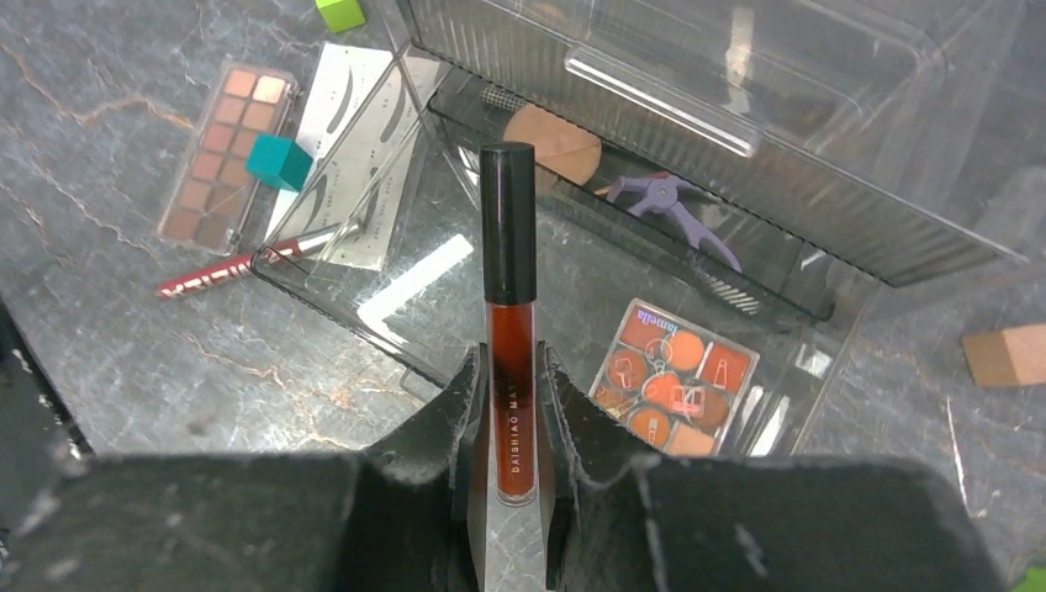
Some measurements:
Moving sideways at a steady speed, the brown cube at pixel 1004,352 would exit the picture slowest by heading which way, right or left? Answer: left
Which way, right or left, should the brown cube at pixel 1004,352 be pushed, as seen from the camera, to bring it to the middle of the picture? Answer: left
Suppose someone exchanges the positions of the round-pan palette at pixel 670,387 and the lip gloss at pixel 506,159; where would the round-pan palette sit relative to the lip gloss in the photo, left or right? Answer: left
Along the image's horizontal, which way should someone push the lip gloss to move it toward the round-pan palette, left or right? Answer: right
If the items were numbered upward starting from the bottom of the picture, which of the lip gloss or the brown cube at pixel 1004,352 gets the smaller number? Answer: the brown cube
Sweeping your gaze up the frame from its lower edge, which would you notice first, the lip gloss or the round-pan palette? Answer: the round-pan palette
